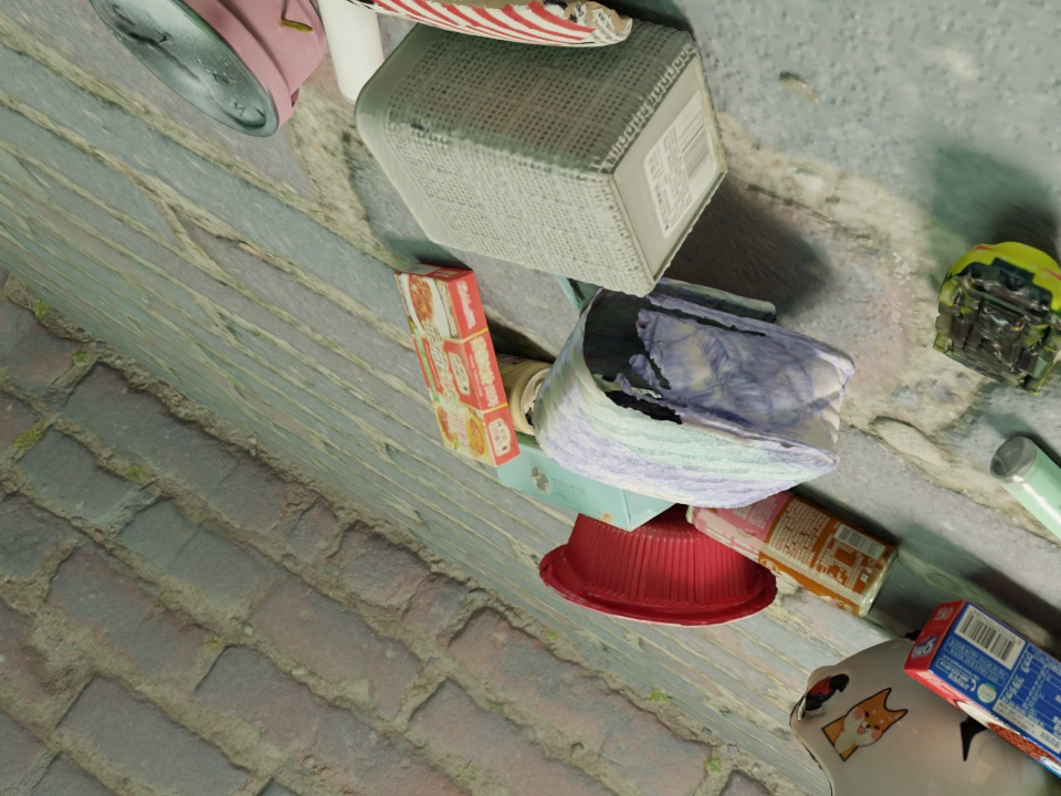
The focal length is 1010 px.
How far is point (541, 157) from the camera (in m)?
0.371
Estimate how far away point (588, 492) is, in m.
0.785
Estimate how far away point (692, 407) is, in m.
0.487
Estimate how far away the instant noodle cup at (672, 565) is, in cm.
82.3
